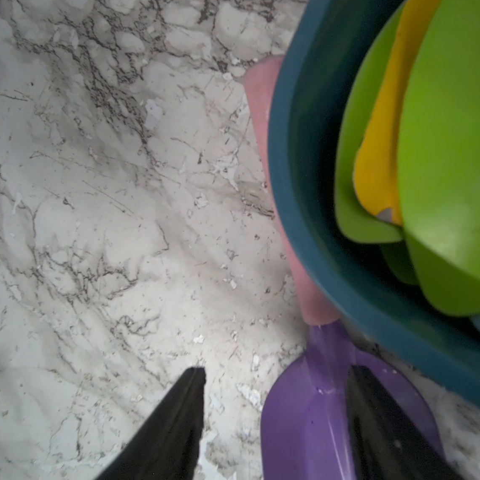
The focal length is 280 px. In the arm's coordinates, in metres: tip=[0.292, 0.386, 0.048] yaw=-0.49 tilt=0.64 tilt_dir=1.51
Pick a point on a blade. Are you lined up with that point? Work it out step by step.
Blade: at (303, 412)
Going straight down, the gripper lands at: (291, 355)
Error right in the picture ≈ 0.006 m
Error up in the picture ≈ -0.022 m
Picture right, in the arm's axes = (cos(yaw), sin(yaw)) = (cos(-0.49), sin(-0.49)) = (0.882, -0.471)
Picture up, in the arm's axes = (-sin(yaw), cos(yaw)) = (0.471, 0.882)
Move = error right × picture right + error up × picture up = 0.006 × (0.882, -0.471) + (-0.022) × (0.471, 0.882) = (-0.005, -0.022) m
Goal = tip + move = (0.292, 0.386) + (-0.005, -0.022) = (0.287, 0.364) m
Length of the move = √((-0.005)² + (-0.022)²) = 0.023 m
Lined up (within 0.02 m)? 0.023 ≥ 0.02, so no
